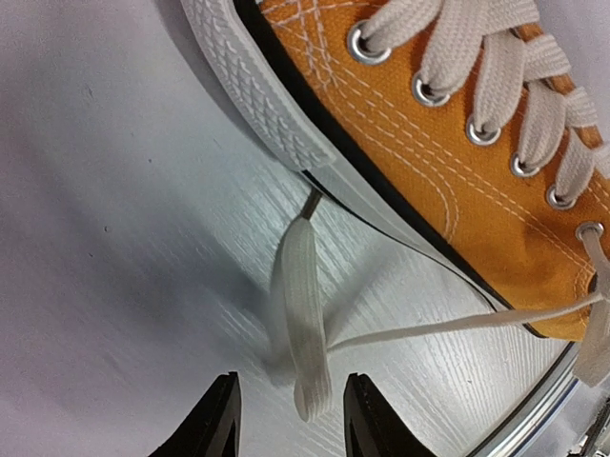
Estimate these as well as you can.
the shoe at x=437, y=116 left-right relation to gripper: Right.
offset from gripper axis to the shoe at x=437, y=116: Right 1.2 inches and up 3.2 inches.
